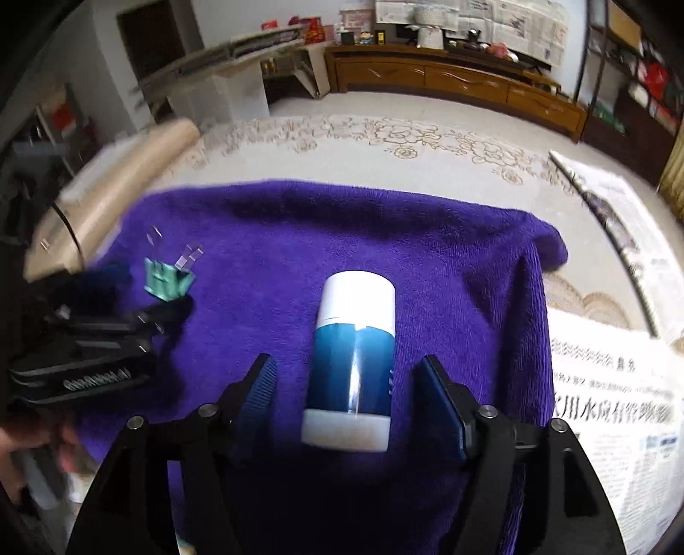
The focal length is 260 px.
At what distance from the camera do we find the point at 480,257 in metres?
0.140

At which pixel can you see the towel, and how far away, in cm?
(428, 239), 15.2 cm

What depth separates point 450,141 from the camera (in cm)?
24.7

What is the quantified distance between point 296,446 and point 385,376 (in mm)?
58

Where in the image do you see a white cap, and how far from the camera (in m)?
[358, 300], 0.108 m

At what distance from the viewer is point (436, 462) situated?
9.9 cm

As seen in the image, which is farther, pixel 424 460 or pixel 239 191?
pixel 239 191

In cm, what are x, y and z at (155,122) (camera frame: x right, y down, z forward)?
(-243.8, -215.4, 215.2)

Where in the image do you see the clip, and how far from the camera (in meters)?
(167, 278), 0.153 meters

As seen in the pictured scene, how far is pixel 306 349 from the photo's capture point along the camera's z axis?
135mm

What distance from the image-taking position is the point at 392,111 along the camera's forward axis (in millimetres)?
1238

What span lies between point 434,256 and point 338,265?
2.35 inches

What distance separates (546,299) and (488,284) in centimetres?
5.6

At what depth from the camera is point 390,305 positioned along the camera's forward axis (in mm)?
116

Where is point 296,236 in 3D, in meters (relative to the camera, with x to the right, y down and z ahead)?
(-0.035, -0.038, 0.176)

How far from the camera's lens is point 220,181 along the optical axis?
0.247 meters

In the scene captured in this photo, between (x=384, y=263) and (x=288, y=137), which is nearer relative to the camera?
(x=384, y=263)

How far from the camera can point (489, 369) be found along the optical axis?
0.118 metres

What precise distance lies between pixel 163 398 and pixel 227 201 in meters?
0.146

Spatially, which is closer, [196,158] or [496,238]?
[496,238]
